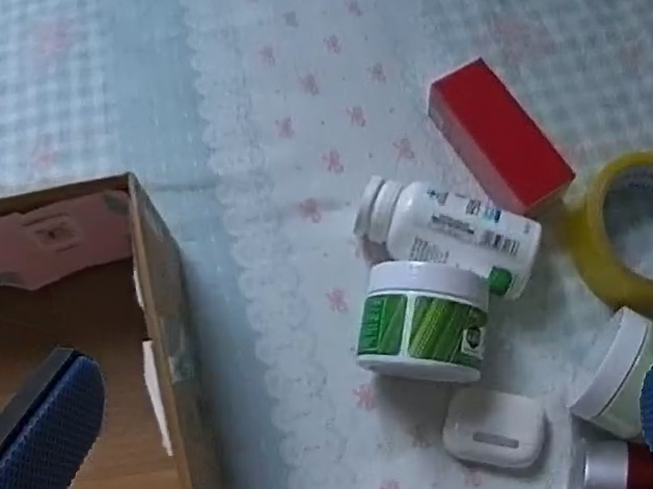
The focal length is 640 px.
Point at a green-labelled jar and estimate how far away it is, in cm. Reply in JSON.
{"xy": [423, 335], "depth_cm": 30.7}
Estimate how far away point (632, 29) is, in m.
0.46
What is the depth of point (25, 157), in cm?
40.0
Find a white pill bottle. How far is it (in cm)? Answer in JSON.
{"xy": [449, 237], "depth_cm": 35.0}
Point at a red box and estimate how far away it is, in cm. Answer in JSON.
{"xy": [500, 148], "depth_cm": 38.1}
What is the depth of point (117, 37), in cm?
44.6
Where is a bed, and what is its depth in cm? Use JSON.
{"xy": [272, 8], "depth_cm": 46.1}
